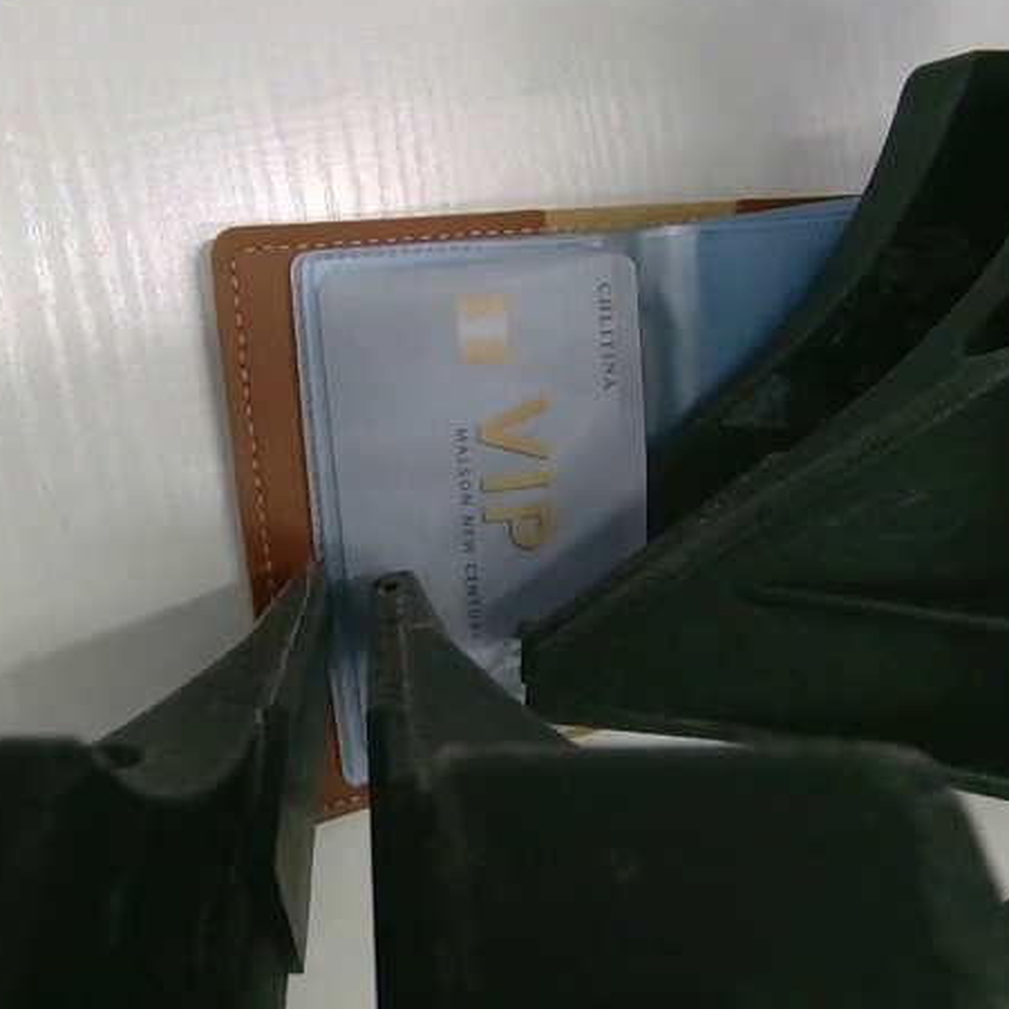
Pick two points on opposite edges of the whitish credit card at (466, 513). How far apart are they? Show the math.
True size ≈ 5.8 cm
Edges: (319, 526), (642, 499)
Size in the image = √((642 − 319)² + (526 − 499)²) = 324 px
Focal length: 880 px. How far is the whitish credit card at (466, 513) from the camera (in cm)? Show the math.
Depth = focal length × true size / size in the image = 880 × 5.8 / 324 = 15.8 cm
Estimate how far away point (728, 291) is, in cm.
16.1
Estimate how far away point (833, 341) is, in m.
0.15
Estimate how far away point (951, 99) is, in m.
0.14
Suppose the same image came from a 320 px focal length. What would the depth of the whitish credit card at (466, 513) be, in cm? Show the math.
Depth = focal length × true size / size in the image = 320 × 5.8 / 324 = 5.7 cm
